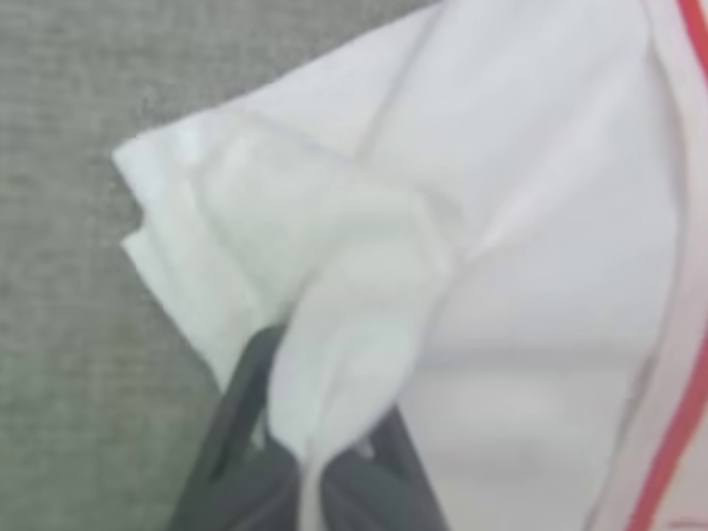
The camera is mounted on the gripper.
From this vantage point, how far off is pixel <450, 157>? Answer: ~0.113 m.
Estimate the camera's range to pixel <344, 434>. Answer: ~0.086 m.
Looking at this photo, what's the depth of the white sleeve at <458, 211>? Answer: ~0.104 m.
